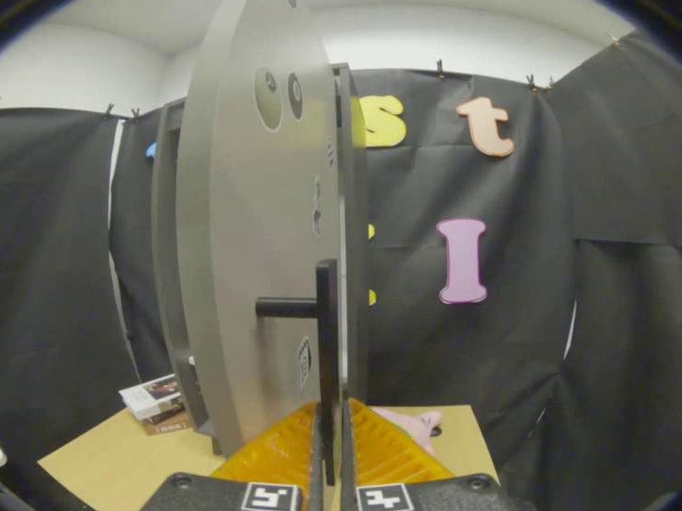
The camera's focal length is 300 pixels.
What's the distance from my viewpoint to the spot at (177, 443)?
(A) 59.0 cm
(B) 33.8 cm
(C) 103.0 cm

(A)

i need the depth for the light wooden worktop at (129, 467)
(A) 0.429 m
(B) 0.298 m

(A)

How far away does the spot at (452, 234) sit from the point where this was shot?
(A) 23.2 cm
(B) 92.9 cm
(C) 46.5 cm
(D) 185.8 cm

(B)

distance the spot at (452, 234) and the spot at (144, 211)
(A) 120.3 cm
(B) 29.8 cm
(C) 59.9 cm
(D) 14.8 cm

(A)

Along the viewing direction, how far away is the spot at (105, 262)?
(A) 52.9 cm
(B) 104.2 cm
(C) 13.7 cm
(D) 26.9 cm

(B)

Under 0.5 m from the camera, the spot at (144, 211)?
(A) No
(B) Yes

(A)

